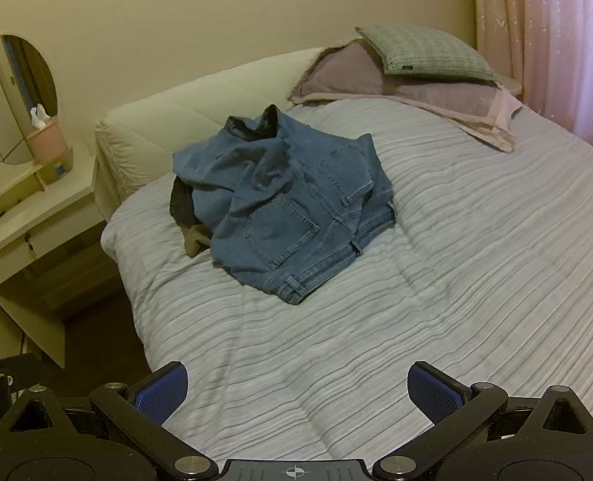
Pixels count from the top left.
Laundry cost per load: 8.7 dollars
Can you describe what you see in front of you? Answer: A bed with striped bedding has a crumpled blue denim garment and some pillows on it, with a pale dressing table to the left and a pink curtain at the upper right.
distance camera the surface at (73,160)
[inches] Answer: ~46.6 inches
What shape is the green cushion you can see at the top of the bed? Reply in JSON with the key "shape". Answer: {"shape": "rectangular"}
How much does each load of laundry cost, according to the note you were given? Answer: Each load of laundry costs 8.7 dollars.
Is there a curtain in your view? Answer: Yes, at the upper right.
